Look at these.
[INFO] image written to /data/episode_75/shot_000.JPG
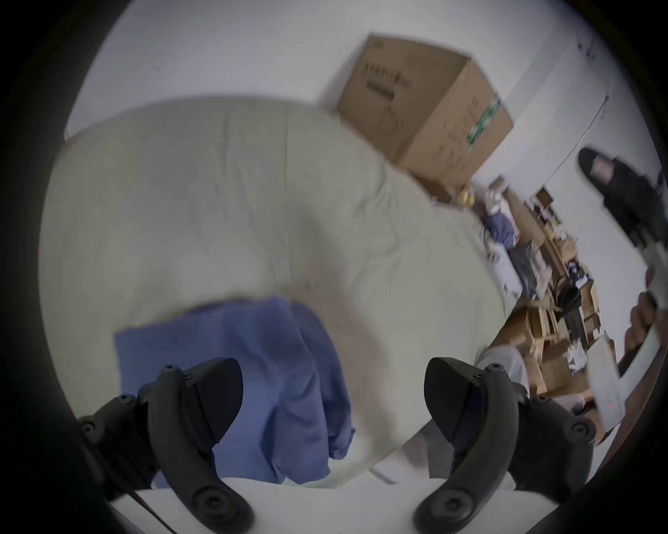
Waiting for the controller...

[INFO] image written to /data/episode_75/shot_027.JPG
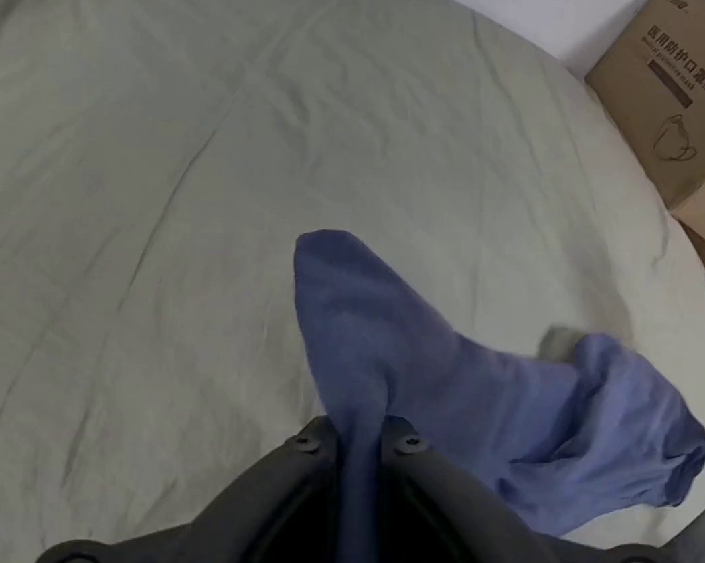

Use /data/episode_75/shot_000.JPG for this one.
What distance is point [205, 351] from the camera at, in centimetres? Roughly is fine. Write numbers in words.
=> fifteen centimetres
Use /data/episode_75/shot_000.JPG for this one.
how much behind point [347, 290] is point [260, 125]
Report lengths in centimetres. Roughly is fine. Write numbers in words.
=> sixteen centimetres
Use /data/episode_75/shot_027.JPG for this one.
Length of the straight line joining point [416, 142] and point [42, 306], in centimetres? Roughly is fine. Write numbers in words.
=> thirty-seven centimetres
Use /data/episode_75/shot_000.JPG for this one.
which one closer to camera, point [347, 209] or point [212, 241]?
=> point [212, 241]
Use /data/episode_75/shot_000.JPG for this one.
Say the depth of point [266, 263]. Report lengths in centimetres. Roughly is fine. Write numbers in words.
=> twenty-four centimetres
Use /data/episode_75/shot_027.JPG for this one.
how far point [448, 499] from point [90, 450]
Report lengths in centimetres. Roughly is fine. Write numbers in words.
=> nineteen centimetres
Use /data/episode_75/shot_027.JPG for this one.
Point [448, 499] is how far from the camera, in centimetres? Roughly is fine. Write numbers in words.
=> seven centimetres
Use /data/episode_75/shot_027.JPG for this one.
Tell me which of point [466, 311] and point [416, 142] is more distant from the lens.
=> point [416, 142]
